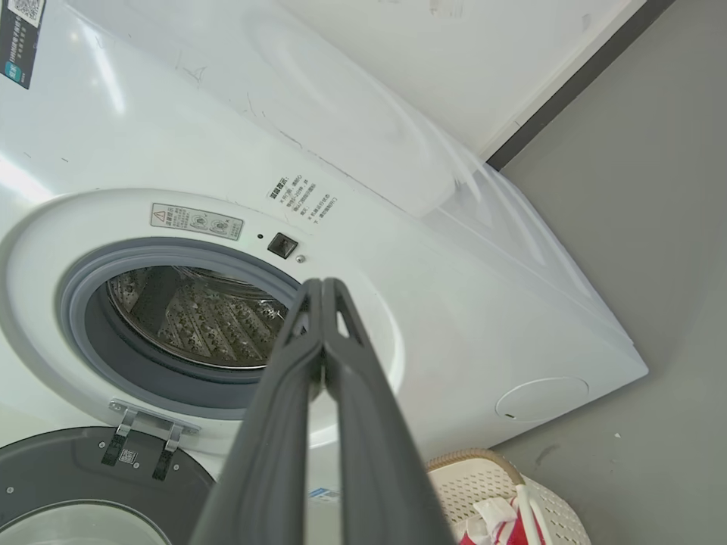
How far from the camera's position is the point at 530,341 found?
42.8 cm

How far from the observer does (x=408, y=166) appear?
414 millimetres

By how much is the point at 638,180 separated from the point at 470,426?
473 millimetres

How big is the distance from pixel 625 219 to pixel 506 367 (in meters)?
0.356

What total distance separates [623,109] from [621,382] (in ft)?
1.689

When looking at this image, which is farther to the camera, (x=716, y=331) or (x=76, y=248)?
(x=716, y=331)

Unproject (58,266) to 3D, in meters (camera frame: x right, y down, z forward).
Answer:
(-0.314, -0.007, 0.347)

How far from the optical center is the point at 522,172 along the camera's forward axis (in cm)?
87.3

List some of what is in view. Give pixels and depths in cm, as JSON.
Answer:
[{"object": "basket", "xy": [478, 478], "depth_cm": 51.0}]

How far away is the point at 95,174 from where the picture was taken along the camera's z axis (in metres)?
0.269

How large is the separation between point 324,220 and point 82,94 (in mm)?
195

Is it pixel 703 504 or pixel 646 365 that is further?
pixel 646 365

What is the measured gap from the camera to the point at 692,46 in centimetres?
65.4

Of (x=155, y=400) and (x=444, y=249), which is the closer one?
(x=444, y=249)

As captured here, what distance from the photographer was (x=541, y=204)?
2.593 ft

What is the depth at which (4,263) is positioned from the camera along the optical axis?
1.096 ft

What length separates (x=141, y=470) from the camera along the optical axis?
0.506 m

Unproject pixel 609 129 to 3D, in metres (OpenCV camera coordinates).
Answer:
(0.450, -0.264, 0.729)
